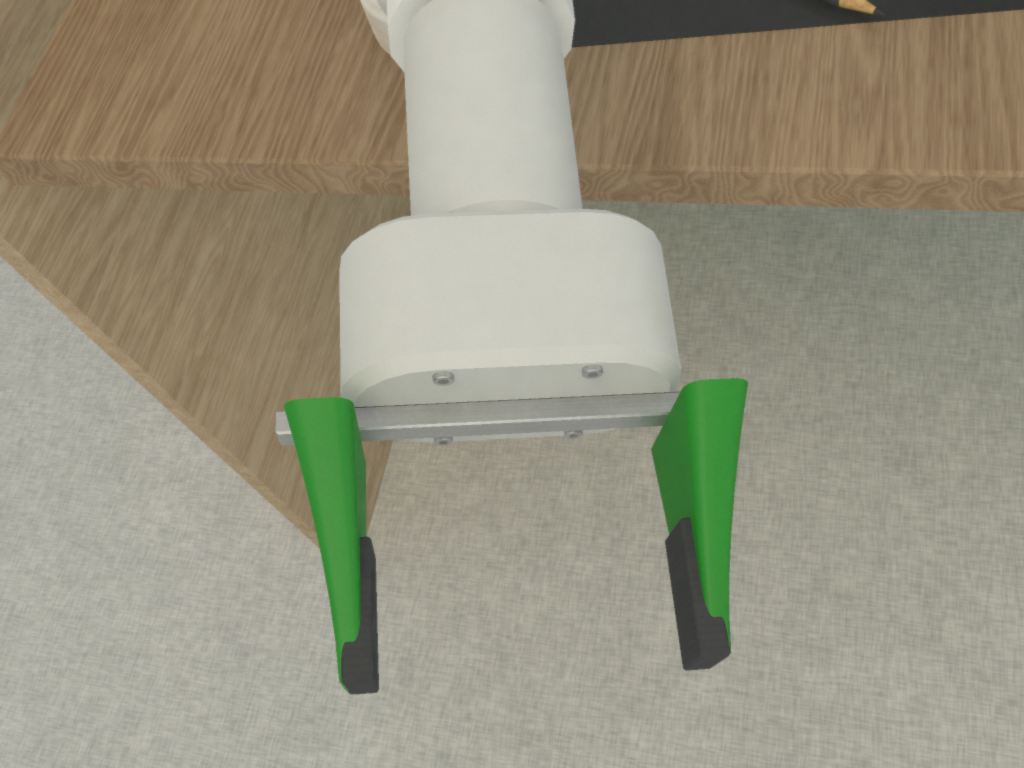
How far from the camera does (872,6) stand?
1.701ft

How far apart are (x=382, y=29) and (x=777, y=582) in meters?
0.827

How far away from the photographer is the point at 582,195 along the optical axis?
1.772 feet

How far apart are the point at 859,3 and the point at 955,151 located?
10.1 cm

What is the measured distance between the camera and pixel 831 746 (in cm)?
107.6

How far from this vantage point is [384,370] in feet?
0.755

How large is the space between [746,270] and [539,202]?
1.174m

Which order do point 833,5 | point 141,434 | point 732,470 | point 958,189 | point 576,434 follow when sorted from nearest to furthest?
point 732,470
point 576,434
point 958,189
point 833,5
point 141,434

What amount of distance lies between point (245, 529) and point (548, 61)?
1168 mm

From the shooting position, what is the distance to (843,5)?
526 mm

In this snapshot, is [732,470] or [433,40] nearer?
[732,470]

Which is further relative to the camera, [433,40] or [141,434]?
[141,434]

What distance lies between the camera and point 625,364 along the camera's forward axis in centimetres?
23.4

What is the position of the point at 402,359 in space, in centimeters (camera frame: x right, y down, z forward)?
(-2.4, -0.5, 22.8)

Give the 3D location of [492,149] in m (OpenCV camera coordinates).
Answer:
(-0.005, -0.058, 0.254)

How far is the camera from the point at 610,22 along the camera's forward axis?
1.847 feet

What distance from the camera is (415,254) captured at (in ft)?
0.780

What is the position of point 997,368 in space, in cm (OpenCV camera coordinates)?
(58.5, -1.9, 123.7)

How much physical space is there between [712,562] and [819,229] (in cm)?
124.3

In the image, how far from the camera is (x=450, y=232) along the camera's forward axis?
24.0cm

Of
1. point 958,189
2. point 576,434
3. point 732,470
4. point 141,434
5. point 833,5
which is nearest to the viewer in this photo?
point 732,470

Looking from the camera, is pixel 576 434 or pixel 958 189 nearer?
pixel 576 434

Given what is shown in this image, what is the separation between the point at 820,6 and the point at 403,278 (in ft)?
1.292
